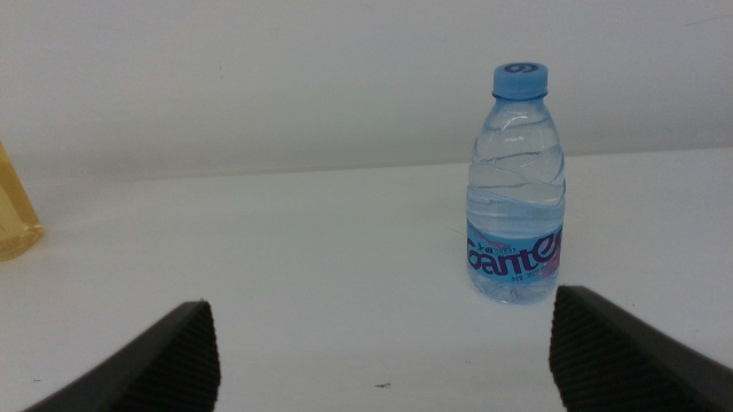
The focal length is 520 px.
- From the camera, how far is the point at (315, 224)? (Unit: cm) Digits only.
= 50.5
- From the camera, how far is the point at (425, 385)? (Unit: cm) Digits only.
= 32.5
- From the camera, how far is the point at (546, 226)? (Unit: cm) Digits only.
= 33.2
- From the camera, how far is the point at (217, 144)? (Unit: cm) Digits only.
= 66.0
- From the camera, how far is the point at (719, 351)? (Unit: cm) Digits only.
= 32.8
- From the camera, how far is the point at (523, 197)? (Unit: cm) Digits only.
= 32.7
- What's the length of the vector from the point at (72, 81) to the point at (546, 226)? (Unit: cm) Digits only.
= 57.3
